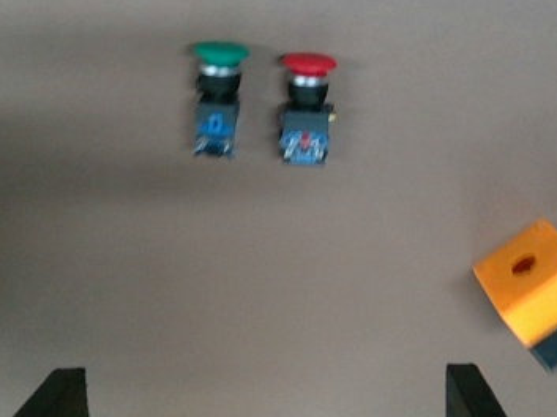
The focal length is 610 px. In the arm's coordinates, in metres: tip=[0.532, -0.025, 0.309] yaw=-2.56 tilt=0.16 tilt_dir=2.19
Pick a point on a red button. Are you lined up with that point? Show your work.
Red button: at (306, 108)
Where the gripper would land: (284, 127)
Offset right in the picture ≈ 0.016 m
Offset up in the picture ≈ 0.013 m
Picture right, in the arm's axes = (cos(yaw), sin(yaw)) = (cos(-2.56), sin(-2.56)) = (-0.836, -0.549)
Picture up, in the arm's axes = (-sin(yaw), cos(yaw)) = (0.549, -0.836)
Move = offset right × picture right + offset up × picture up = 0.016 × (-0.836, -0.549) + 0.013 × (0.549, -0.836) = (-0.006, -0.020) m
Goal = tip + move = (0.532, -0.025) + (-0.006, -0.020) = (0.526, -0.045) m
Distance to move = √((-0.006)² + (-0.020)²) = 0.021 m
Lined up (within 0.02 m)? 0.021 ≥ 0.02, so no
